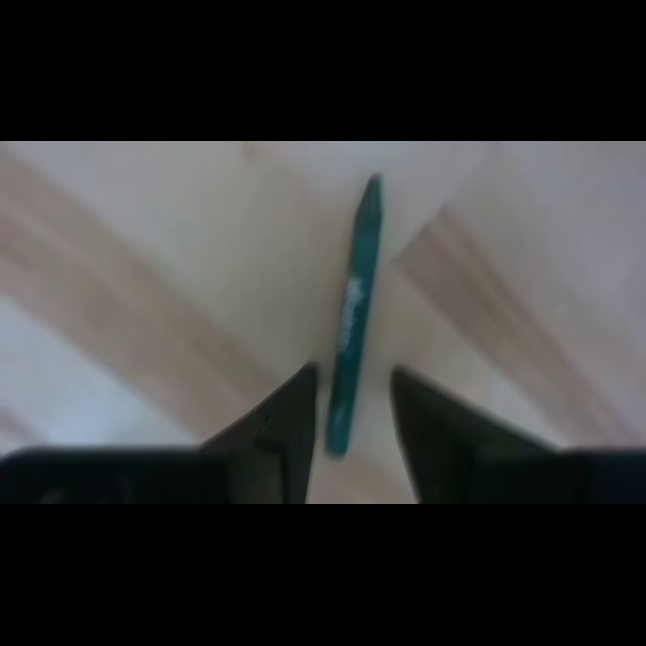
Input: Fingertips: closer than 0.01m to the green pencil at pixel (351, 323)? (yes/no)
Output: No
